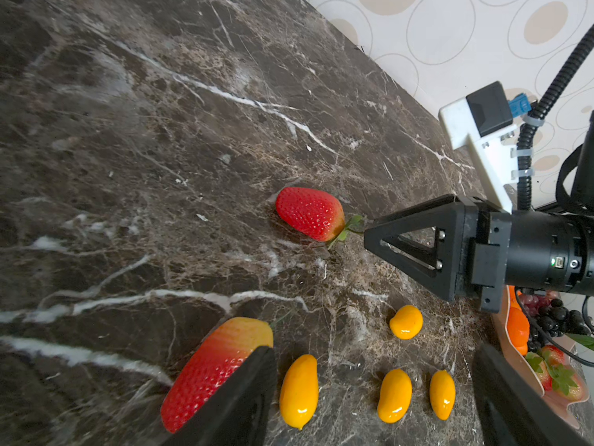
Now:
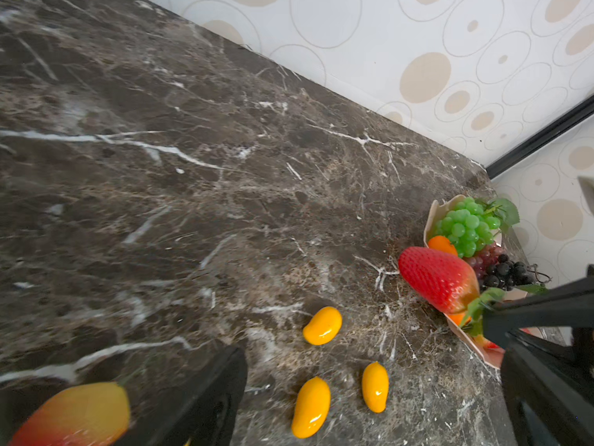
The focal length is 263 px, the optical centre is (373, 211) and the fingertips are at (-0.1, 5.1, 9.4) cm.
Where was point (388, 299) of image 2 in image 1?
[452, 313]
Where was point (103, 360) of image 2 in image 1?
[248, 301]
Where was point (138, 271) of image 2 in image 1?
[276, 229]
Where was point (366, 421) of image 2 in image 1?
[429, 424]
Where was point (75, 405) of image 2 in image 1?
[246, 332]
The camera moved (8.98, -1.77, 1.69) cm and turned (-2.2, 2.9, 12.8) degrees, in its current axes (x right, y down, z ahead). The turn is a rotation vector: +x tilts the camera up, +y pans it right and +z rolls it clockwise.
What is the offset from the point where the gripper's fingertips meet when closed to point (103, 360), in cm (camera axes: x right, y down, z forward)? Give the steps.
Same point in image 1: (248, 301)
Lens distortion: small
Without the rotation = (248, 301) rotated by (2.2, -2.9, -12.8) degrees = (256, 319)
Disparity in x = 256 - 103 = 153 px
Pixels from centre = 256 - 373 = -117 px
Depth = (focal length * move right - pixels from centre * move ahead) / disparity = (263 * 8.98 - (-117) * 1.69) / 153 = (2361.74 - (-197.73)) / 153 = 2559.47 / 153 = 16.7 cm
Right of the camera ≈ -17.2 cm
Down from the camera ≈ 8.9 cm
Offset = (right, down, depth) - fingertips = (-17.2, 8.9, 16.7) - (-0.1, 5.1, 9.4) = (-17.1, 3.8, 7.3) cm
Between the fingers? no
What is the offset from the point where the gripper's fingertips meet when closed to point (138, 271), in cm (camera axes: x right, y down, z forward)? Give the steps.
Same point in image 1: (276, 229)
Lens distortion: small
Without the rotation = (276, 229) rotated by (2.2, -2.9, -12.8) degrees = (266, 242)
Disparity in x = 266 - 138 = 128 px
Pixels from centre = 266 - 373 = -107 px
Depth = (focal length * move right - pixels from centre * move ahead) / disparity = (263 * 8.98 - (-107) * 1.69) / 128 = (2361.74 - (-180.83)) / 128 = 2542.57 / 128 = 19.9 cm
Right of the camera ≈ -17.8 cm
Down from the camera ≈ 4.2 cm
Offset = (right, down, depth) - fingertips = (-17.8, 4.2, 19.9) - (-0.1, 5.1, 9.4) = (-17.7, -0.9, 10.5) cm
Between the fingers? no
